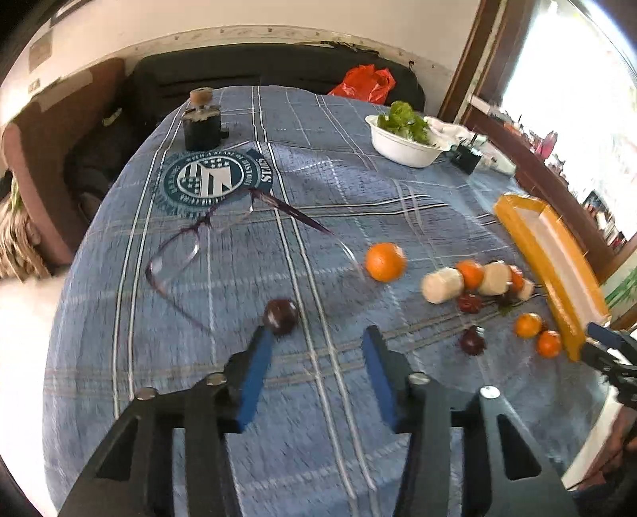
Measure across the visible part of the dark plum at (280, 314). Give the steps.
Physical size ≈ 2.6 cm
Endpoints: (266, 304), (295, 326)
Apparent size = √((295 − 266)² + (326 − 304)²) = 36 px
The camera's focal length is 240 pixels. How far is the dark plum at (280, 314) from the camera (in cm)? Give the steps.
Distance = focal length × physical size ÷ apparent size = 240 × 2.6 ÷ 36 = 17.3 cm
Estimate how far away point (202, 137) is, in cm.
28.7
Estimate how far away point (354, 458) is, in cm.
13.0
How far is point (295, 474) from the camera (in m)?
0.118
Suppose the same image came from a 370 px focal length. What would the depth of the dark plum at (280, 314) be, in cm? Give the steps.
Distance = focal length × physical size ÷ apparent size = 370 × 2.6 ÷ 36 = 26.7 cm
